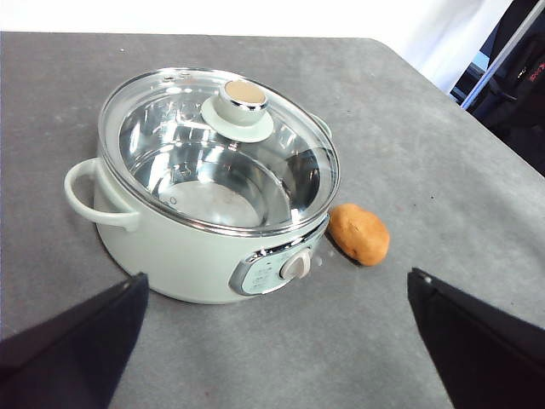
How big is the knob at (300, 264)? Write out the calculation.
Real size ~ 3.3 cm
Opposite edges: (282, 276), (310, 258)
Apparent size = sqrt((310 - 282)**2 + (276 - 258)**2) = 33 px
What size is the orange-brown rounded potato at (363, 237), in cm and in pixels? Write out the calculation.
Real size ~ 9.2 cm
Opposite edges: (334, 208), (384, 258)
Apparent size = sqrt((384 - 334)**2 + (258 - 208)**2) = 71 px
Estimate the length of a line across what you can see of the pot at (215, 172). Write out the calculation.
Real size ~ 22.6 cm
Opposite edges: (99, 128), (316, 244)
Apparent size = sqrt((316 - 99)**2 + (244 - 128)**2) = 246 px
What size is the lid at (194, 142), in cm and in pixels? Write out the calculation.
Real size ~ 23.5 cm
Opposite edges: (103, 107), (332, 196)
Apparent size = sqrt((332 - 103)**2 + (196 - 107)**2) = 246 px
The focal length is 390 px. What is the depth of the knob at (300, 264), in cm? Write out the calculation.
Depth = focal length * real size / apparent size = 390 * 3.3 / 33 = 39.0 cm
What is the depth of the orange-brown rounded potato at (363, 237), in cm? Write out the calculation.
Depth = focal length * real size / apparent size = 390 * 9.2 / 71 = 50.5 cm
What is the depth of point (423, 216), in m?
0.63
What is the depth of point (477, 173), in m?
0.78
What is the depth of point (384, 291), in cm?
50.4
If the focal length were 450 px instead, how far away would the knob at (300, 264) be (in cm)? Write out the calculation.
Depth = focal length * real size / apparent size = 450 * 3.3 / 33 = 45.0 cm
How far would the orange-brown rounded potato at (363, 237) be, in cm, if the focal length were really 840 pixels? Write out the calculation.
Depth = focal length * real size / apparent size = 840 * 9.2 / 71 = 108.8 cm
